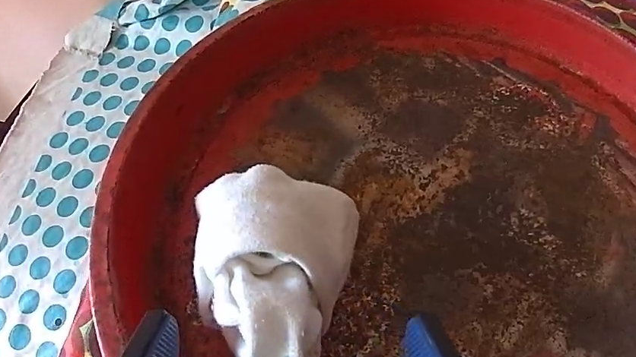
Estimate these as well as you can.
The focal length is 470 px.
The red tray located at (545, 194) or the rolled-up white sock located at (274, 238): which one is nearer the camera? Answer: the rolled-up white sock
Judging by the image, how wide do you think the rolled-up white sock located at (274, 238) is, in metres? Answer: 0.051 metres
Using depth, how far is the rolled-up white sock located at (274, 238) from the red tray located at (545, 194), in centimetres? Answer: 14.3 centimetres
